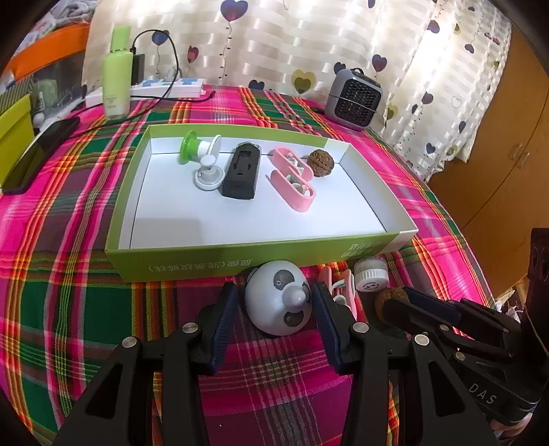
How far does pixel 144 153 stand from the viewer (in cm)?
15.4

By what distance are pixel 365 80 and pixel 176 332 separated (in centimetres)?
49.4

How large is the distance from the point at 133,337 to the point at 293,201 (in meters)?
0.155

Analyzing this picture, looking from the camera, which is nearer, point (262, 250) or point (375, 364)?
point (375, 364)

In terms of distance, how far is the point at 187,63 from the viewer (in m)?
0.354

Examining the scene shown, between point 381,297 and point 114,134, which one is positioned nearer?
point 381,297

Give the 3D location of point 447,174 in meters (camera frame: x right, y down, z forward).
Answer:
(0.838, -0.287, 0.737)

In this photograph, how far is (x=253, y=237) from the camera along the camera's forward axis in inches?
6.10

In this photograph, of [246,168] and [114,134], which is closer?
[246,168]

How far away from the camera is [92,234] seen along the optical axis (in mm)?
115

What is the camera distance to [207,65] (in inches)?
14.58

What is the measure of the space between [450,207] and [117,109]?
124.0 centimetres

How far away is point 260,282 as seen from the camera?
0.115 meters

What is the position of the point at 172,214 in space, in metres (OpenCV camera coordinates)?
(-0.077, -0.014, 0.146)

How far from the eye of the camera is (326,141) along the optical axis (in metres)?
0.234

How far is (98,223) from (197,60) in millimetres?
467

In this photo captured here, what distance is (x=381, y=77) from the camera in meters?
0.464

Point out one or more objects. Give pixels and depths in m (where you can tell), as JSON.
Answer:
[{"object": "green box", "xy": [192, 264], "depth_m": 0.107}, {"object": "white panda-faced ball", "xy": [280, 297], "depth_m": 0.110}, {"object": "green-and-white suction hook", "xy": [199, 154]}]
